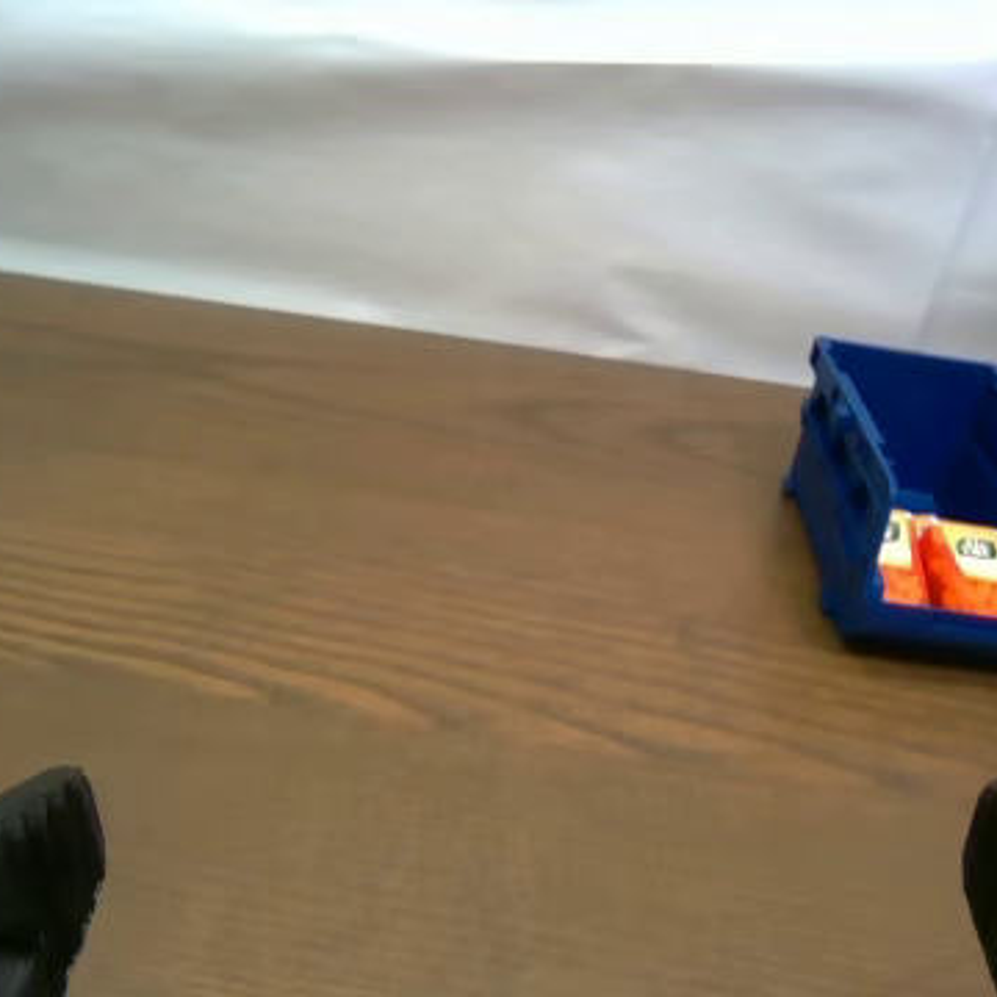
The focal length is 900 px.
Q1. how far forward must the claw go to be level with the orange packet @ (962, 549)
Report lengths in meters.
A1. About 0.275 meters, forward only.

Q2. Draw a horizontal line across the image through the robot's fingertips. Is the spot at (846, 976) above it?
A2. No.

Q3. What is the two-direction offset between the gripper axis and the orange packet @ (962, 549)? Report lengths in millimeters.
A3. Shift 174 millimeters right and 116 millimeters down.

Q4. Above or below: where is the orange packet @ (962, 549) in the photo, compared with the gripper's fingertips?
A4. In the photo, the orange packet @ (962, 549) is above the gripper's fingertips.

